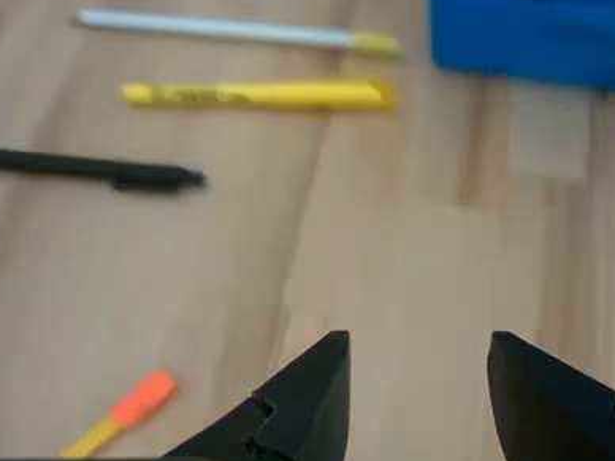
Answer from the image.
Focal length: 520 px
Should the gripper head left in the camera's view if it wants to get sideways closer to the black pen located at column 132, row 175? yes
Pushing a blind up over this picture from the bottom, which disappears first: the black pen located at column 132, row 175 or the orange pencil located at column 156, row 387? the orange pencil
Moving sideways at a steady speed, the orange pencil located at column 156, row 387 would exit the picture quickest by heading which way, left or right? left
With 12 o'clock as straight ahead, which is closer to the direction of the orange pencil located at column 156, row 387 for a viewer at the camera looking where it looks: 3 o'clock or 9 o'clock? 9 o'clock
